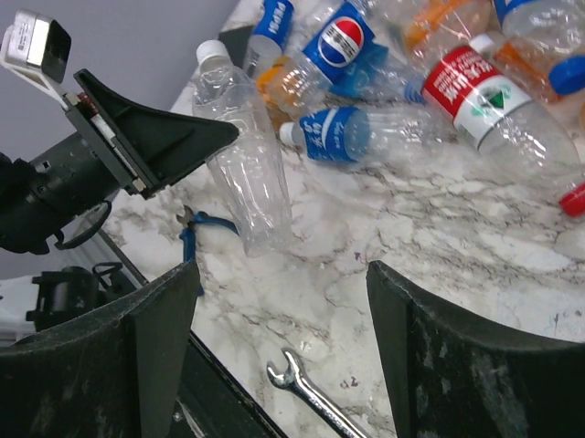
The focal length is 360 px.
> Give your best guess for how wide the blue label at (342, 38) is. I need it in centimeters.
7.1 centimeters
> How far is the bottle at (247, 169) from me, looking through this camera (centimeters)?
30.5 centimeters
